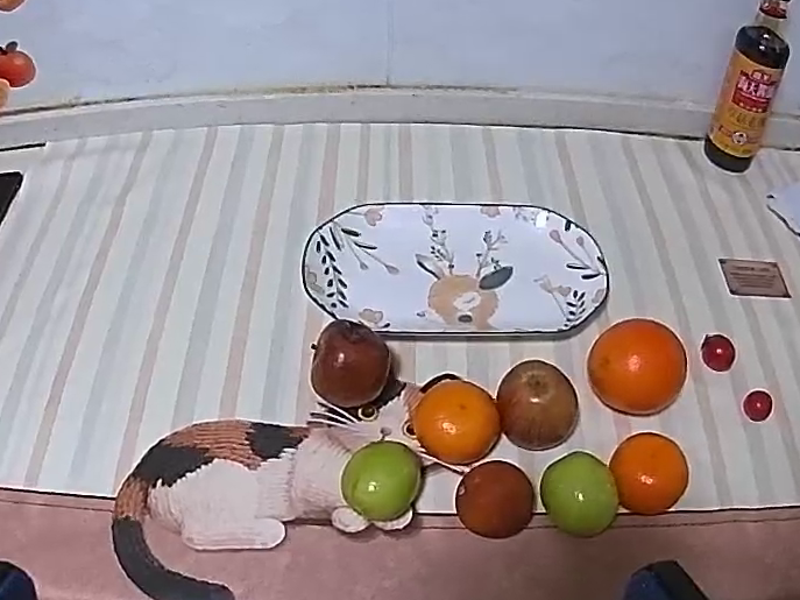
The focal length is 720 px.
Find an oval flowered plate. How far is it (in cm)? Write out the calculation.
Position in the image: (395, 267)
Endpoints: (302, 268), (606, 268)
Span in the image = 606 − 302 = 304 px
True span ≈ 28.2 cm
Depth = focal length × true span / span in the image = 720 × 28.2 / 304 = 66.8 cm
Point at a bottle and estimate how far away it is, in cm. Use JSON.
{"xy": [758, 62], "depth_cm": 61.5}
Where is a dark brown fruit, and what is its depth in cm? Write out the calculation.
Position in the image: (538, 403)
Endpoints: (537, 360), (537, 449)
Span in the image = 449 − 360 = 89 px
True span ≈ 6.7 cm
Depth = focal length × true span / span in the image = 720 × 6.7 / 89 = 54.2 cm
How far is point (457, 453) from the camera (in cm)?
52.3
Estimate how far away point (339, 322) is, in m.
0.57
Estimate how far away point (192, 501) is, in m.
0.54
